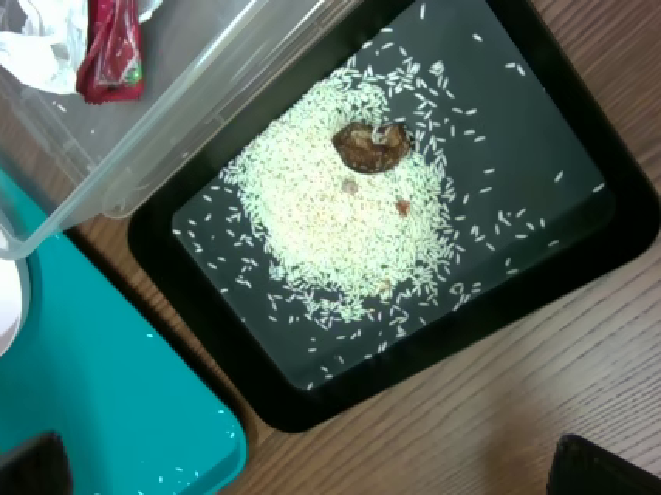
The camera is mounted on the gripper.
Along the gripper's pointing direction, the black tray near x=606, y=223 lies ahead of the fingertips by 20.2 cm.
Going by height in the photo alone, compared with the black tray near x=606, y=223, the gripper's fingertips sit lower.
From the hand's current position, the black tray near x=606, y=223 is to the right.
